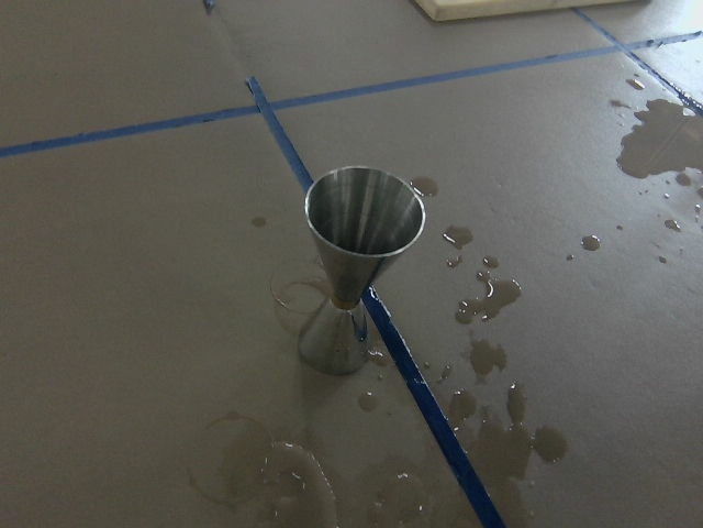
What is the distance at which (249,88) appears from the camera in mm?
420

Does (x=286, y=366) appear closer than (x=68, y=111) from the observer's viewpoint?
Yes

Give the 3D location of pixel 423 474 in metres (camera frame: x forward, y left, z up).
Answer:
(0.258, -0.036, -0.105)

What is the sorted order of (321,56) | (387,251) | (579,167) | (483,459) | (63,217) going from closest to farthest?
(387,251) → (483,459) → (63,217) → (579,167) → (321,56)

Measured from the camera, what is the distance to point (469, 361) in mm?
299

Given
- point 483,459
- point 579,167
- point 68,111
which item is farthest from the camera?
point 579,167

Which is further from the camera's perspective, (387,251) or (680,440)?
(680,440)

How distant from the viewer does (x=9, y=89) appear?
382 mm

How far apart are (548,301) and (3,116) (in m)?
0.401

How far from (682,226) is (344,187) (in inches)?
12.18

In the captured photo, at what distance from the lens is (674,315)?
1.111 feet

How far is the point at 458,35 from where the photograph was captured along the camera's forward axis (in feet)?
1.683

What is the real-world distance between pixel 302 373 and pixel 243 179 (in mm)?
151

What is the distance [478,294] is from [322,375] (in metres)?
0.116

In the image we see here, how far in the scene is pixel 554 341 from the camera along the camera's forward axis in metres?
0.314

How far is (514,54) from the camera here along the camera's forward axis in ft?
1.659

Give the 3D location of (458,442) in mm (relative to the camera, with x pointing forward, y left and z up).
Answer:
(270, -56, -93)

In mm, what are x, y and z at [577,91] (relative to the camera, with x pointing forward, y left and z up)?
(480, -212, 165)

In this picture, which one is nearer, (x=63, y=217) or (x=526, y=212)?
(x=63, y=217)

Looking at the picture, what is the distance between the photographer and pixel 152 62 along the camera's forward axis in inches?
16.66

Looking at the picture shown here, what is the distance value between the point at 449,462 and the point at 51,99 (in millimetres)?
376

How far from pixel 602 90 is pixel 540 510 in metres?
0.399

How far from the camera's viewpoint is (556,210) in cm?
38.3
